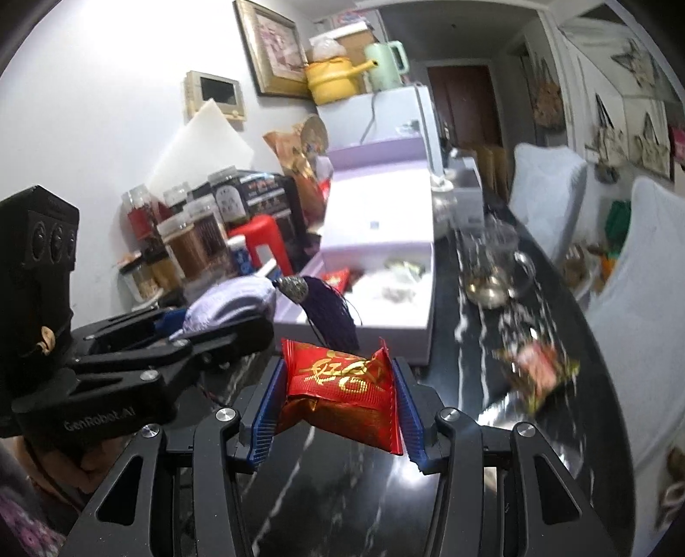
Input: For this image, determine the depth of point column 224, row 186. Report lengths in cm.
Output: About 43.5 cm.
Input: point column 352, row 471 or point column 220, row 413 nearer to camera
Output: Point column 220, row 413.
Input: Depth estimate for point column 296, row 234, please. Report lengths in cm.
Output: About 59.8 cm.
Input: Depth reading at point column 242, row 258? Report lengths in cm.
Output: About 44.1 cm.
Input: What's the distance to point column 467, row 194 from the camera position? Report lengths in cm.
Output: About 56.4 cm.
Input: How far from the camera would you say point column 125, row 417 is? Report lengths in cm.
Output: About 6.0 cm.
